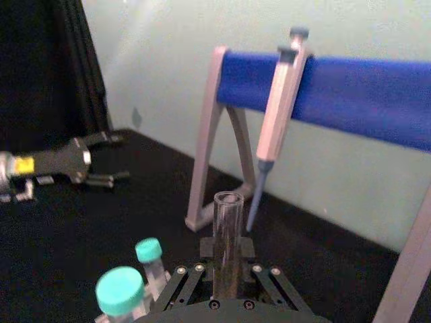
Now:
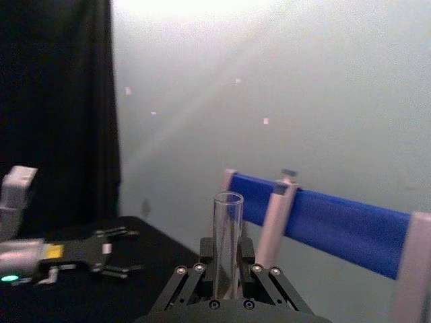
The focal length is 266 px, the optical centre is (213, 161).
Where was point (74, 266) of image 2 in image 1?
[51, 178]
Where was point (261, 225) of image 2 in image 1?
[263, 111]
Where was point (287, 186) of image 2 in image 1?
[296, 52]
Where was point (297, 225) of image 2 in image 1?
[309, 105]
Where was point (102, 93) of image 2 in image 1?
out of view
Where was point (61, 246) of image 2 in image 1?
[33, 158]
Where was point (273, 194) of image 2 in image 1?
[278, 67]
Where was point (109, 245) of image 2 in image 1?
[90, 154]
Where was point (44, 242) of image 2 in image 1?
[10, 155]
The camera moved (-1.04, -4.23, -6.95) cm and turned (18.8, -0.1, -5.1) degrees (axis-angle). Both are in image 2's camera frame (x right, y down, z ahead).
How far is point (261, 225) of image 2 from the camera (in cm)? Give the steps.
Same point in image 1: (263, 111)
Lens distortion: small
Corrected for the turn = (263, 111) rotated by (-18.8, 0.1, 5.1) degrees = (264, 204)
Disparity in y = 204 - 225 = -21 px
Pixels from centre = 204 - 161 = 43 px
Depth = (focal length · move down - pixels from centre · move ahead) / disparity = (266 · (-4.23) - 43 · (-6.95)) / (-21) = (-1125.18 - (-298.85)) / (-21) = -826.33 / (-21) = 39.3 cm
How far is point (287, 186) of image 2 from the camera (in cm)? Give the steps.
Same point in image 1: (296, 52)
Lens distortion: small
Corrected for the turn = (296, 52) rotated by (-18.8, 0.1, 5.1) degrees = (296, 152)
Disparity in y = 152 - 186 = -34 px
Pixels from centre = 152 - 161 = -9 px
Depth = (focal length · move down - pixels from centre · move ahead) / disparity = (266 · (-4.23) - (-9) · (-6.95)) / (-34) = (-1125.18 - 62.55) / (-34) = -1187.73 / (-34) = 34.9 cm
